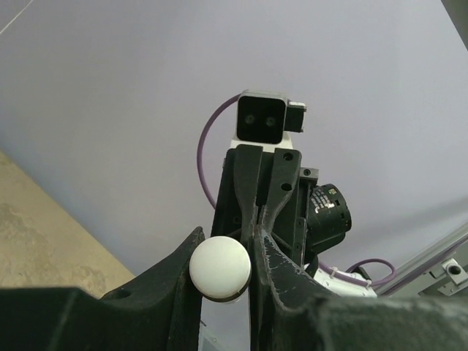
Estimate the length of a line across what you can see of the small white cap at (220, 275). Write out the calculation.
Actual size ~ 1.9 cm
Endpoints: (220, 236), (220, 301)
Size in the image = 301 - 236 = 65 px
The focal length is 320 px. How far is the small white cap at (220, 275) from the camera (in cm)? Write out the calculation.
Depth = focal length * actual size / size in the image = 320 * 1.9 / 65 = 9.4 cm
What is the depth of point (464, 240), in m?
0.784
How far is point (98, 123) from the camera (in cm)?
70.8
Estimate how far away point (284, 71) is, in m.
0.686
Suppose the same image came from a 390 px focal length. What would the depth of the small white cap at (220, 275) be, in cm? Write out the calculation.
Depth = focal length * actual size / size in the image = 390 * 1.9 / 65 = 11.4 cm
